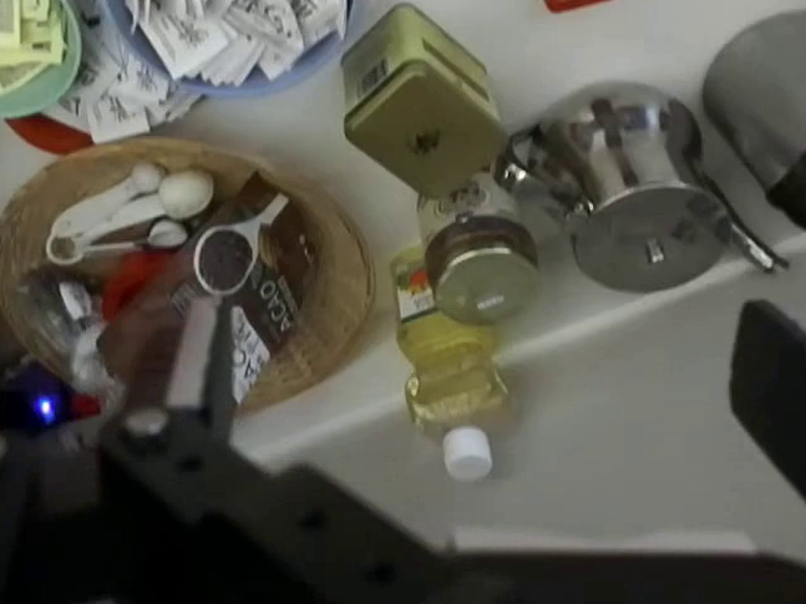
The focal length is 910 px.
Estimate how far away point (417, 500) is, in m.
0.65
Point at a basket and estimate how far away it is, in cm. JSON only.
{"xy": [335, 309], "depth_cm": 74.1}
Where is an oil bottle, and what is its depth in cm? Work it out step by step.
Position in the image: (457, 396)
Opposite edges: (414, 368), (493, 354)
Apparent span = √((493 − 414)² + (368 − 354)²) = 80 px
Actual span ≈ 5.8 cm
Distance = focal length × actual span ÷ apparent span = 910 × 5.8 ÷ 80 = 66.0 cm
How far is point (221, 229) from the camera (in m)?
0.67
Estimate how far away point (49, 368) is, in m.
0.76
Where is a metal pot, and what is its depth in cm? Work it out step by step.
Position in the image: (612, 150)
Opposite edges: (566, 100), (681, 284)
Apparent span = √((681 − 566)² + (284 − 100)²) = 217 px
Actual span ≈ 14.7 cm
Distance = focal length × actual span ÷ apparent span = 910 × 14.7 ÷ 217 = 61.6 cm
